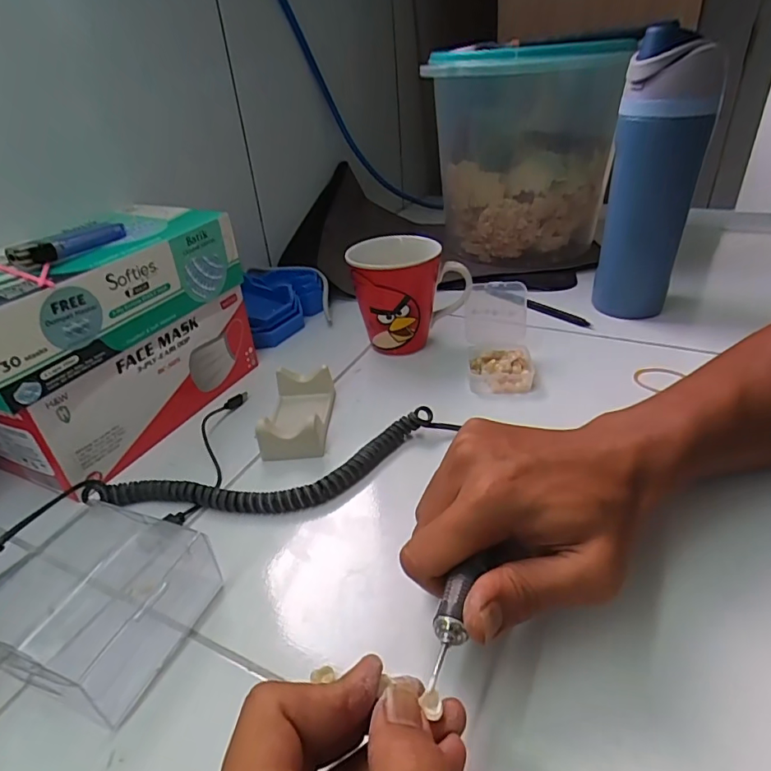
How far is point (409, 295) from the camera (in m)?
0.44
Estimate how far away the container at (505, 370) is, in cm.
44.6
